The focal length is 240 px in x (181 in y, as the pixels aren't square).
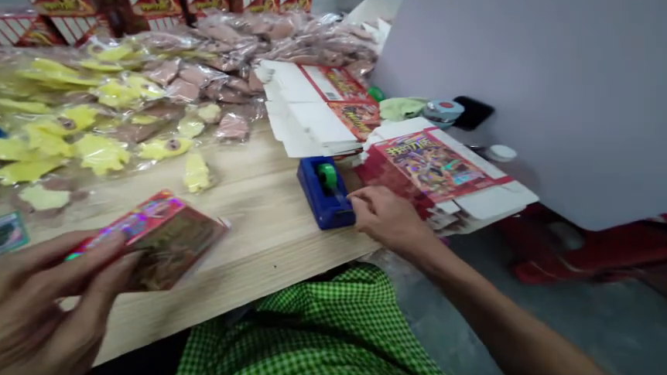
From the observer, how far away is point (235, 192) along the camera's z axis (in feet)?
1.392

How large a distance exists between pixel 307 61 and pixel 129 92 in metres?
0.420

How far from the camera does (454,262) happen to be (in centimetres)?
27.7

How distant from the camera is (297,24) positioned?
1.989ft

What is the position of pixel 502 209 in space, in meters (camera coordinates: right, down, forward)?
(0.216, 0.033, 0.375)

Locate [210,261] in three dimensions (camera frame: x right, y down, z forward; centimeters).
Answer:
(-17.8, 14.2, 35.6)

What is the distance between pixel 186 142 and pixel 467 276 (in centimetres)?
52.3

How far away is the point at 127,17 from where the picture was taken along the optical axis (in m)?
0.673

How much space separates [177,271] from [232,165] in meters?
0.278

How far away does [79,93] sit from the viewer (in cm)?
40.9

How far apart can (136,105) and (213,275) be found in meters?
0.457

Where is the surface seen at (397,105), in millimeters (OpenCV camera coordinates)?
(145, -247, 553)

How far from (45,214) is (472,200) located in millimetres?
649

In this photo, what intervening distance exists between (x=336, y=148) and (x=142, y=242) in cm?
33.9

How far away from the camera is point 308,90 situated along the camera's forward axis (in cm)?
50.3

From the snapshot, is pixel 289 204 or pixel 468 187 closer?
pixel 468 187

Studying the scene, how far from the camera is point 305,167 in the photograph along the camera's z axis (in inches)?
16.97

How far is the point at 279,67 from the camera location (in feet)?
1.709

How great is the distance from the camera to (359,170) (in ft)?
1.626
